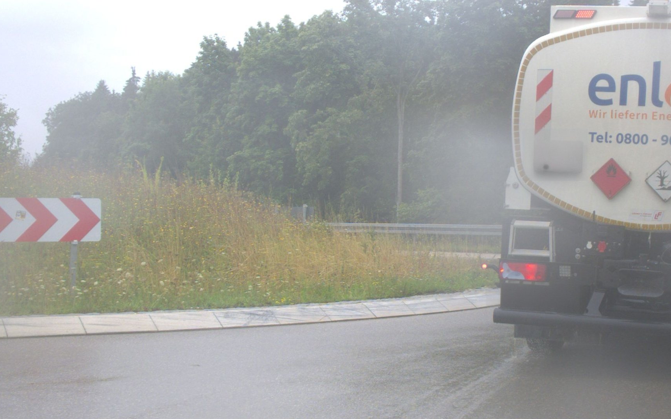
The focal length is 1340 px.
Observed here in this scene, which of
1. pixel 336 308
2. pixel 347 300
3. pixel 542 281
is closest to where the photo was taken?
pixel 542 281

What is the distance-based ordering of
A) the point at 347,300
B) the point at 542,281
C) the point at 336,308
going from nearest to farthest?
the point at 542,281 < the point at 336,308 < the point at 347,300

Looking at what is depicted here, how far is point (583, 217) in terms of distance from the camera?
35.8 feet

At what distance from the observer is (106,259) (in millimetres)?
15772

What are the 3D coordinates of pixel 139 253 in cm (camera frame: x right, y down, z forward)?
(-228, 51, 1554)

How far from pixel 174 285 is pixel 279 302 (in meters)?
1.25

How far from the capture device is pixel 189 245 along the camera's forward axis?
15.7 m

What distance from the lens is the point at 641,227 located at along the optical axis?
10746 millimetres

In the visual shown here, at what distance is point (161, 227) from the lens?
51.3ft

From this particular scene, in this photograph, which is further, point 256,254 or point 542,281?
point 256,254

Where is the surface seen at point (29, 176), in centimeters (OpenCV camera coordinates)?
(-356, -38, 1553)

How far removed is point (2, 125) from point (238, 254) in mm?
3113

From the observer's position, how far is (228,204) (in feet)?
51.4

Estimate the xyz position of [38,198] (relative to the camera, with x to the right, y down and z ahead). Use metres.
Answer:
(-3.42, -0.12, 15.40)

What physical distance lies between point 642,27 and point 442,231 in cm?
231

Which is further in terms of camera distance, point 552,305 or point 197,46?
point 197,46

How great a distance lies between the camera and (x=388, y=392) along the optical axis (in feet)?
35.1

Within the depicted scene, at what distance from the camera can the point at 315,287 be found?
17736mm

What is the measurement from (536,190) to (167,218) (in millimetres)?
5805

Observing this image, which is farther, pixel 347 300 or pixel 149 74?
pixel 347 300

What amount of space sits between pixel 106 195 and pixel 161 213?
2.42 feet

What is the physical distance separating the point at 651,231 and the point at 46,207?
7471 millimetres

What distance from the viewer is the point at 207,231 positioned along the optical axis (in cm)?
1570
